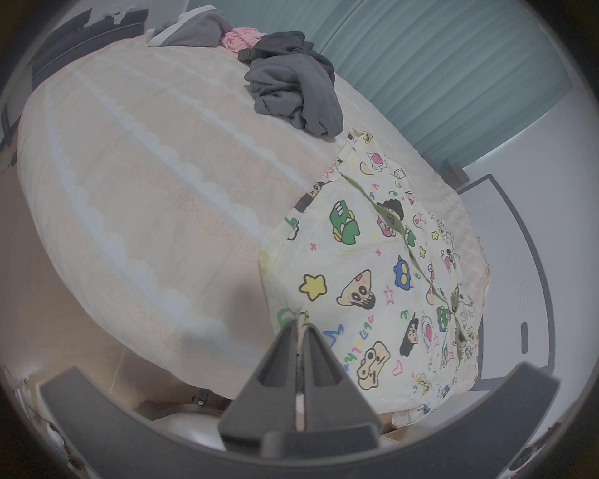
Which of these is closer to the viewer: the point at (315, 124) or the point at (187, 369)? the point at (187, 369)
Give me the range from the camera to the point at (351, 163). roughly 221 mm
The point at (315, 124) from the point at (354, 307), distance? roughly 243 mm
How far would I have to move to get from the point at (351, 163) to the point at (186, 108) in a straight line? roughly 230 mm
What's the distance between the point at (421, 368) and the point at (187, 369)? roughly 284 mm
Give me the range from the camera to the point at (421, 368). roughly 158 mm
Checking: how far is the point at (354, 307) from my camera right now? roughly 133 mm
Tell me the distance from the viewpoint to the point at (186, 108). roughly 128 mm
